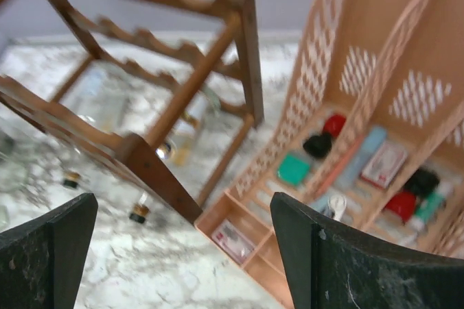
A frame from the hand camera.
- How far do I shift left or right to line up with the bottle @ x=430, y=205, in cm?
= right 32.5
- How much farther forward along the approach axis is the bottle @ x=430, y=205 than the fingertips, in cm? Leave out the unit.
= 12.8
